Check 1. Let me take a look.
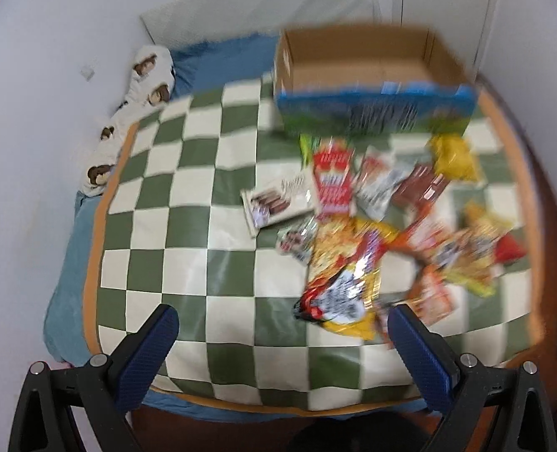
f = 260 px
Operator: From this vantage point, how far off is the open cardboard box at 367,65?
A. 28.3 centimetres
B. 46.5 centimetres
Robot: B
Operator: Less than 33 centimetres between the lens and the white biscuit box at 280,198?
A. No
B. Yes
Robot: A
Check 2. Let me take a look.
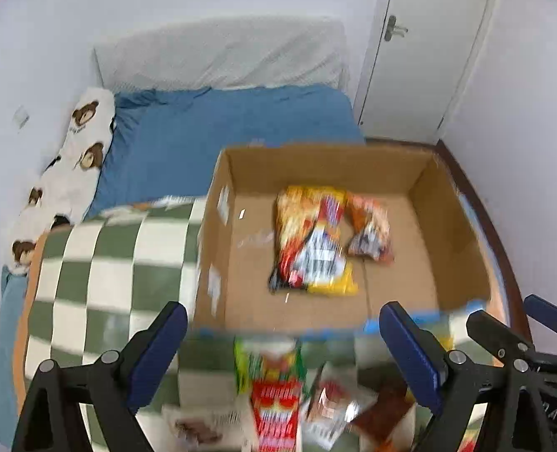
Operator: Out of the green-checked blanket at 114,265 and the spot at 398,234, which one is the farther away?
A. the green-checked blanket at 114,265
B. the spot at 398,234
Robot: B
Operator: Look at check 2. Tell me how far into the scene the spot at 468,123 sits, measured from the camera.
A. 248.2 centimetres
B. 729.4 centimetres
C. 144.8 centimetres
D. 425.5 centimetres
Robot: C
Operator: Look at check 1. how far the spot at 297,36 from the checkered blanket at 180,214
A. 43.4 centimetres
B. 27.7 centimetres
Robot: A
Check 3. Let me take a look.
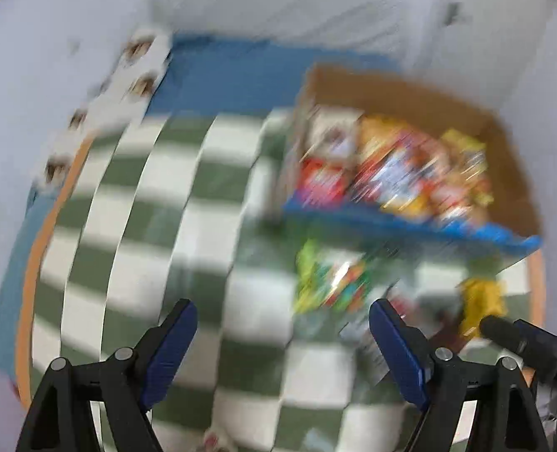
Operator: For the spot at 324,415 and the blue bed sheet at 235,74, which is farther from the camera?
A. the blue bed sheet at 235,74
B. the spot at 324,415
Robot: A
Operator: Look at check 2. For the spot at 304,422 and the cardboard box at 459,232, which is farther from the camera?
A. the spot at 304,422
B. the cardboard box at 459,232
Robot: B
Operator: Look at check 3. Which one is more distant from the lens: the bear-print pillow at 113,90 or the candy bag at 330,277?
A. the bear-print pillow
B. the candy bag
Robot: A
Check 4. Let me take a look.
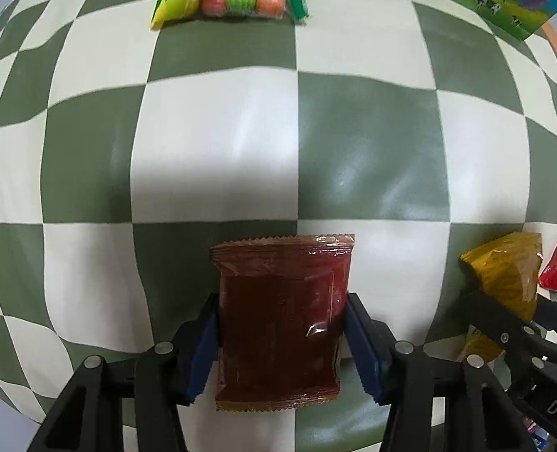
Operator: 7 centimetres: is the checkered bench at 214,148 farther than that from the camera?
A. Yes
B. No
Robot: A
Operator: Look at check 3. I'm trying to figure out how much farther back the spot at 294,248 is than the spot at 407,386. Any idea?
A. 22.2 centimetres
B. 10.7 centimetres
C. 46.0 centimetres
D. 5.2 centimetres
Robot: A
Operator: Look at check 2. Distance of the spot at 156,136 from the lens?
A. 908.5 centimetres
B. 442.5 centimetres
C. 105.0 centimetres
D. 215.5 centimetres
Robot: C
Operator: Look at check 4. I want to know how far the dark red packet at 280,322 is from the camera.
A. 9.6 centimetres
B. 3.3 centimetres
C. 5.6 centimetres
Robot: A
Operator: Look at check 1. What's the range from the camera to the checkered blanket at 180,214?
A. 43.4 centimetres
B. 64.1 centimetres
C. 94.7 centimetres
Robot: A
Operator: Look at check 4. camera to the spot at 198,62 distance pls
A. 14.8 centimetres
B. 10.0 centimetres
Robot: B
